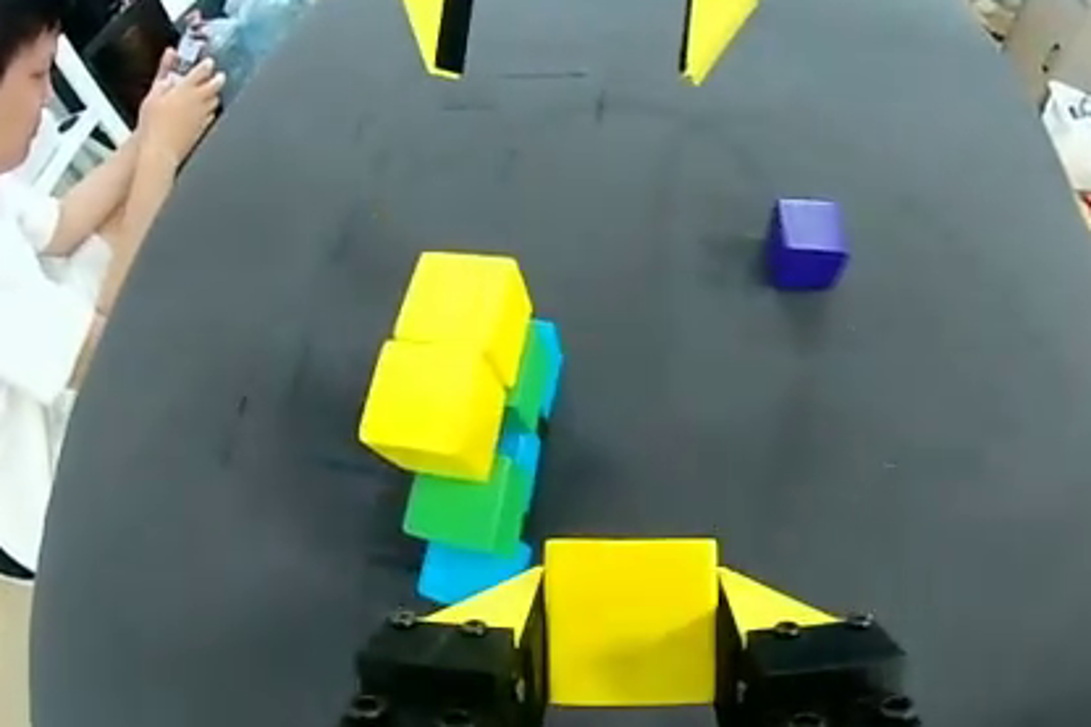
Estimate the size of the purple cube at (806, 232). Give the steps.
Real size ≈ 4.1 cm
Opposite edges: (806, 200), (806, 290)
Size in the image = 290 - 200 = 90 px
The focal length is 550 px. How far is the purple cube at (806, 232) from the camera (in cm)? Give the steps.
Distance from the camera = focal length * real size / size in the image = 550 * 4.1 / 90 = 25.1 cm
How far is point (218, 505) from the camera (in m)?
0.211
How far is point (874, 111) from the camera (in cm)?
31.2
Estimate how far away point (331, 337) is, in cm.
24.9
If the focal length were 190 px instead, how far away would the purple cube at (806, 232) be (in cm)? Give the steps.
Distance from the camera = focal length * real size / size in the image = 190 * 4.1 / 90 = 8.7 cm
